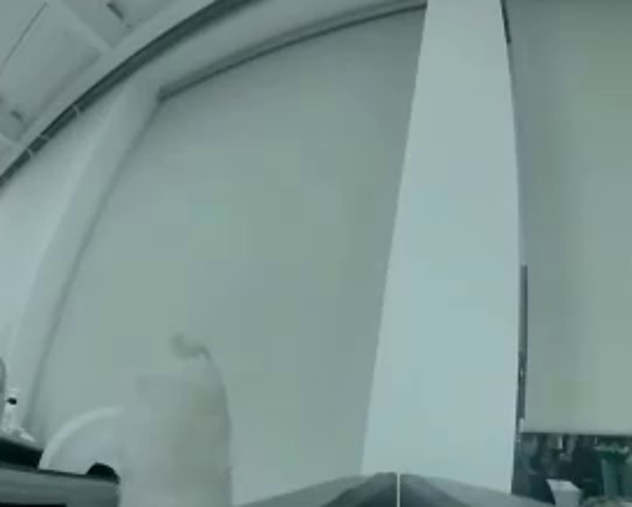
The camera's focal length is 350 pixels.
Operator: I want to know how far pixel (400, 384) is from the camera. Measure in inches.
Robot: roughly 17.5 inches
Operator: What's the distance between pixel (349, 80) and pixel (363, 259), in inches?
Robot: roughly 27.3 inches
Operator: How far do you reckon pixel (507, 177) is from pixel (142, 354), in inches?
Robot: roughly 42.2 inches
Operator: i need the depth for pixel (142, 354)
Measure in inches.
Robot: roughly 40.4 inches
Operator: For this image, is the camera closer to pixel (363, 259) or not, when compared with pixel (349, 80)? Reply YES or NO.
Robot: YES
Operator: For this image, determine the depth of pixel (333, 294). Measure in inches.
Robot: roughly 30.1 inches
